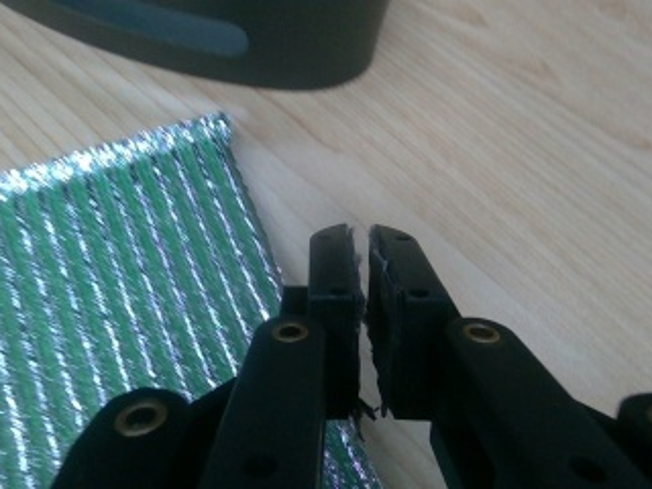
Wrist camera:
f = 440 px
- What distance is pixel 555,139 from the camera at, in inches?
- ~6.9 in
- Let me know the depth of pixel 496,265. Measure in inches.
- ~5.9 in
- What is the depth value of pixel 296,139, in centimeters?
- ~15.5 cm
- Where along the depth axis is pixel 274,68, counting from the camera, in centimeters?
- ~15.1 cm
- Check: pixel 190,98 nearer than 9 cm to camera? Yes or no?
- no
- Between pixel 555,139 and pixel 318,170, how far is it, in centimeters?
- ~9.6 cm
